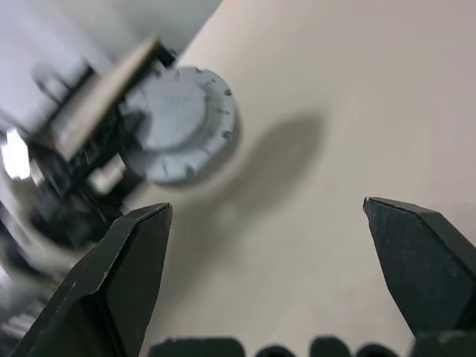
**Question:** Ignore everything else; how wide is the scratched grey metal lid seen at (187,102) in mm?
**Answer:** 53

